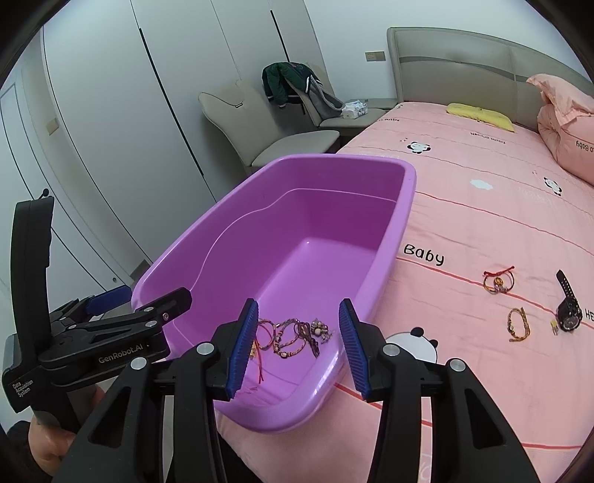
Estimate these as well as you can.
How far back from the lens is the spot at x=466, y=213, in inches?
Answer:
17.0 in
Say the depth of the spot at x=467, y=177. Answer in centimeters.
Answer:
52.5 cm
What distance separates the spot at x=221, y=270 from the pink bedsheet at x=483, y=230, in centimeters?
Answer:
53.5 cm
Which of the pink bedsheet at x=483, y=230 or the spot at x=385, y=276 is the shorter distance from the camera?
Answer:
the spot at x=385, y=276
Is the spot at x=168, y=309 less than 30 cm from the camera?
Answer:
yes
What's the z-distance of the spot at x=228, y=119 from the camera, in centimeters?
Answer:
96.0 cm
